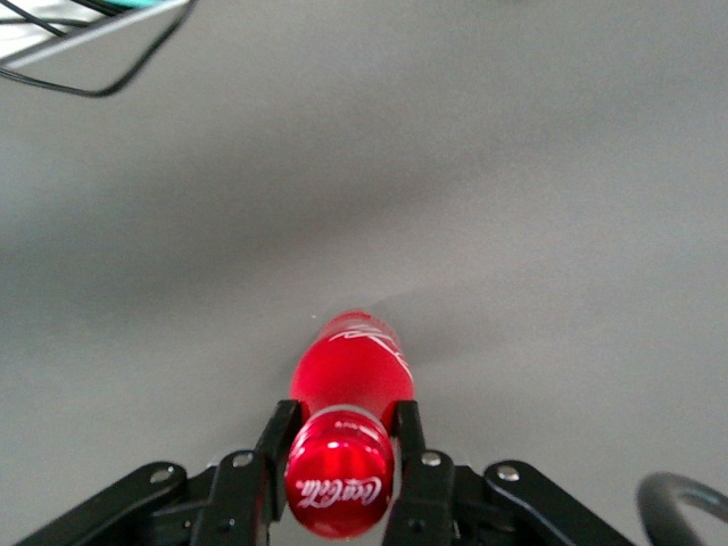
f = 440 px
<question>Which of the two, point [572, 447] or the bottle at [347, 380], is further from the camera?</question>
<answer>Point [572, 447] is the more distant one.</answer>
<question>How long would a straight line from the bottle at [347, 380] to point [572, 447] be? No need to be exact.</question>
<answer>Somewhere around 10 inches.</answer>
<question>how far away is point [656, 526] from the camera in this shot
No need to be exact.</question>
<answer>Maybe 12 inches.</answer>
<question>So how far away from us is point [346, 130] in this picture? No need to be exact.</question>
<answer>12 inches.</answer>
<question>Let me know whether point [18, 267] is farther from the camera than 5 inches.</question>
<answer>yes</answer>
<question>Tell me the distance from the viewpoint to point [206, 217]. No need to be exact.</question>
<answer>Depth: 12 inches.</answer>
<question>please estimate depth for point [334, 191]
No need to be exact.</question>
<answer>12 inches from the camera.</answer>
<question>Please report the distance between the lens and point [597, 346]. No need to be exact.</question>
<answer>The depth is 12 inches.</answer>
